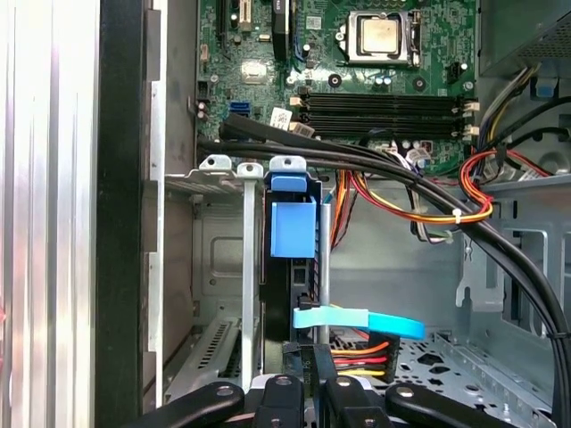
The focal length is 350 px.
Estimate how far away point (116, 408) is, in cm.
14.9
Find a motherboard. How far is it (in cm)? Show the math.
Pixel: (335, 69)
Edge pixels: (198, 87), (474, 87)
Apparent size = 474 − 198 = 276 px
Real size ≈ 24.1 cm
Depth = focal length × real size ÷ apparent size = 350 × 24.1 ÷ 276 = 30.6 cm
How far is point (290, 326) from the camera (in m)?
0.173
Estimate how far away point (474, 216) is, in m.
0.224
